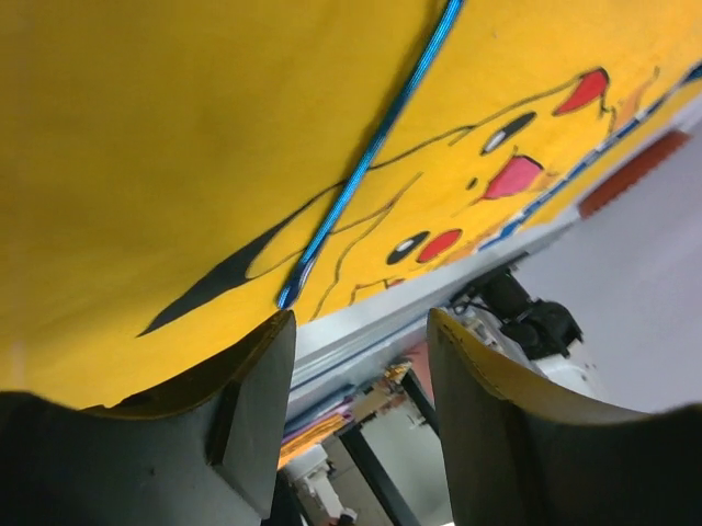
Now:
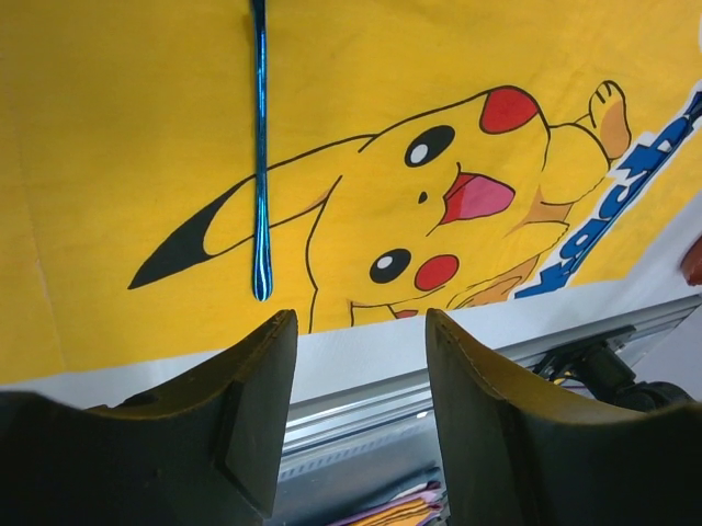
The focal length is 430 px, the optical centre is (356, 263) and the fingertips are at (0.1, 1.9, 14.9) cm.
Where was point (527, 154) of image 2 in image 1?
[571, 134]
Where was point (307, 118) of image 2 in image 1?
[429, 112]
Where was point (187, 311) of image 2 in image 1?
[196, 338]
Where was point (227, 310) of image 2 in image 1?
[243, 324]
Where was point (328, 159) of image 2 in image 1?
[420, 156]
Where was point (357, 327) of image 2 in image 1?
[353, 304]
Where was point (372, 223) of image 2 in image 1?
[420, 214]
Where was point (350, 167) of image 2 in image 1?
[434, 162]
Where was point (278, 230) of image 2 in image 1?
[335, 237]
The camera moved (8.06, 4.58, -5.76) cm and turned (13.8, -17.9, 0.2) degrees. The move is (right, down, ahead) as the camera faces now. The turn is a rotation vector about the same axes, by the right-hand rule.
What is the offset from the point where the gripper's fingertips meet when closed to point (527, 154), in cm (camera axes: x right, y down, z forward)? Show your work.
Same point in image 1: (571, 134)
Lens distortion: small
Without the rotation = (571, 134) rotated by (-13.8, 17.9, -0.2) degrees = (760, 223)
Shift in x = 760 - 527 = 233 px
Pixels from centre = 760 - 356 = 404 px
Depth = (focal length · move right - pixels from centre · move ahead) / shift = (430 · 8.06 - 404 · (-5.76)) / 233 = (3465.8 - (-2327.04)) / 233 = 5792.84 / 233 = 24.9 cm
Right of the camera = (x - centre x) · depth / focal length = (527 - 356) · 24.9 / 430 = 9.9 cm
Down from the camera = (y - centre y) · depth / focal length = (154 - 263) · 24.9 / 430 = -6.3 cm
From the fingertips = (right, down, depth) - fingertips = (9.9, -6.3, 24.9) - (0.1, 1.9, 14.9) = (9.8, -8.2, 10.0) cm
Between the fingers? no
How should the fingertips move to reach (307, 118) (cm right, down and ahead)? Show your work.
Same point in image 1: (429, 112)
Lens distortion: small
Without the rotation = (429, 112) rotated by (-13.8, 17.9, -0.2) degrees = (572, 212)
Shift in x = 572 - 307 = 265 px
Pixels from centre = 572 - 356 = 216 px
Depth = (focal length · move right - pixels from centre · move ahead) / shift = (430 · 8.06 - 216 · (-5.76)) / 265 = (3465.8 - (-1244.16)) / 265 = 4709.96 / 265 = 17.8 cm
Right of the camera = (x - centre x) · depth / focal length = (307 - 356) · 17.8 / 430 = -2.0 cm
Down from the camera = (y - centre y) · depth / focal length = (118 - 263) · 17.8 / 430 = -6.0 cm
From the fingertips = (right, down, depth) - fingertips = (-2.0, -6.0, 17.8) - (0.1, 1.9, 14.9) = (-2.1, -7.9, 2.9) cm
Between the fingers? no
